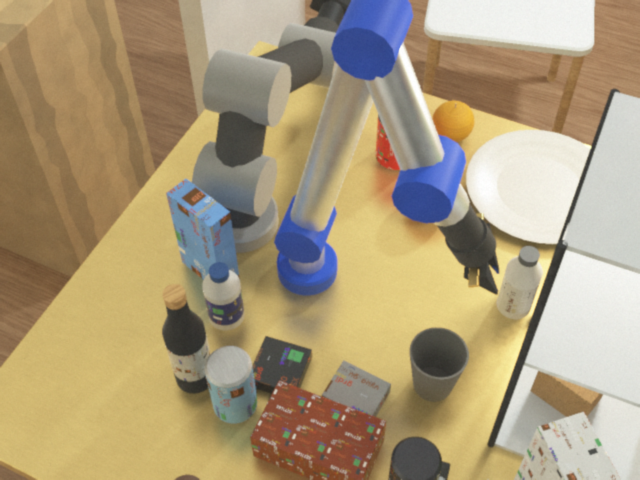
Answer this for the image: the bottle at (223, 297) closer to the camera than the spot at (280, 171)?
Yes.

Does the camera see the spot at (483, 92) at a greater distance than the box at (357, 389)?
Yes.

The cup at (437, 361) is less than 90 centimeters from camera, true?
No.

Going by depth from the camera, is the spot at (211, 238) the nearer one relative to the plate at (527, 182)?
Yes.

the spot at (537, 397) vs the spot at (57, 243), which is further away
The spot at (57, 243).

Using depth, how far is the plate at (527, 182) from the cup at (437, 361)?
About 42 centimeters.

What's the spatial distance between the bottle at (223, 297) and the spot at (350, 397)?
About 24 centimeters.

Tell me how far into the scene the spot at (350, 397) sits, measured from the camera.
About 128 centimeters.

